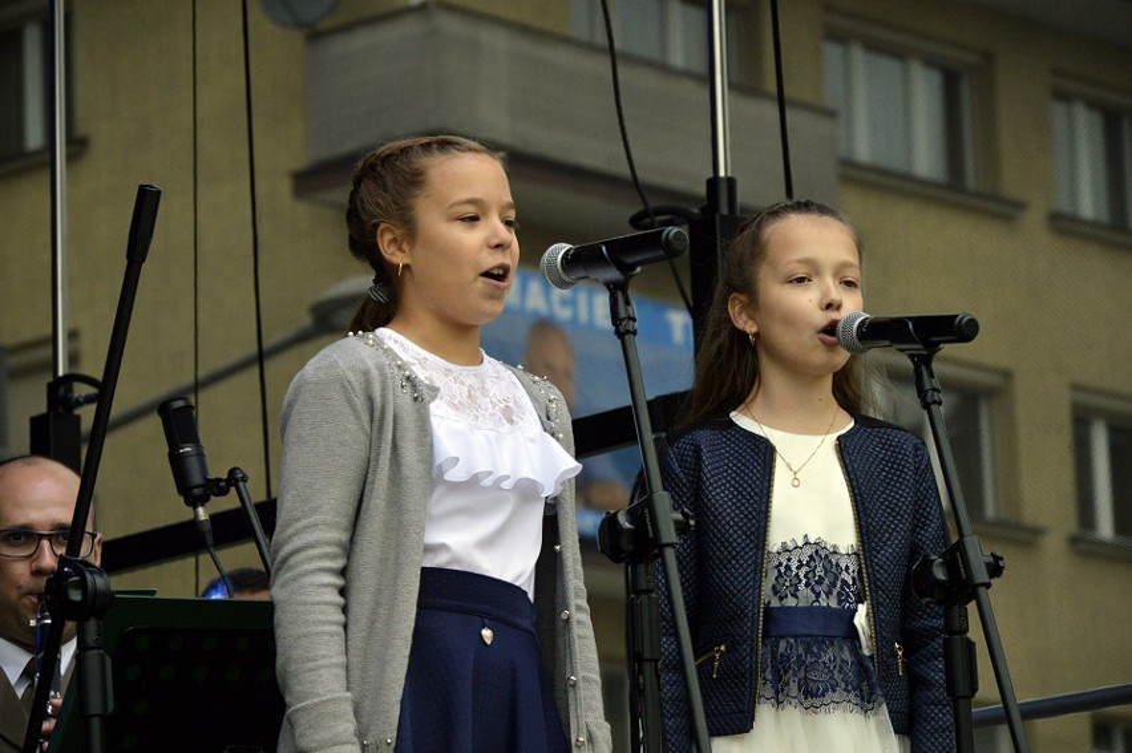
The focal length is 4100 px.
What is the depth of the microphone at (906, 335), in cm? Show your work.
Edge pixels: (834, 333), (979, 333)
Physical span parallel to the image plane ≈ 21.4 cm
Span in the image = 979 - 834 = 145 px
Depth = focal length · physical span / span in the image = 4100 · 21.4 / 145 = 605.1 cm
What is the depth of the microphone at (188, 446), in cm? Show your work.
Edge pixels: (172, 398), (197, 507)
Physical span parallel to the image plane ≈ 21.2 cm
Span in the image = √((197 - 172)² + (507 - 398)²) = 112 px
Depth = focal length · physical span / span in the image = 4100 · 21.2 / 112 = 776.1 cm
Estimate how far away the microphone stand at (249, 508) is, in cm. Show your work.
Edge pixels: (231, 468), (267, 575)
Physical span parallel to the image plane ≈ 20.8 cm
Span in the image = √((267 - 231)² + (575 - 468)²) = 113 px
Depth = focal length · physical span / span in the image = 4100 · 20.8 / 113 = 754.7 cm
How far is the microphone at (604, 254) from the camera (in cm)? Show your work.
Edge pixels: (540, 270), (688, 247)
Physical span parallel to the image plane ≈ 21.2 cm
Span in the image = √((688 - 540)² + (270 - 247)²) = 150 px
Depth = focal length · physical span / span in the image = 4100 · 21.2 / 150 = 579.5 cm
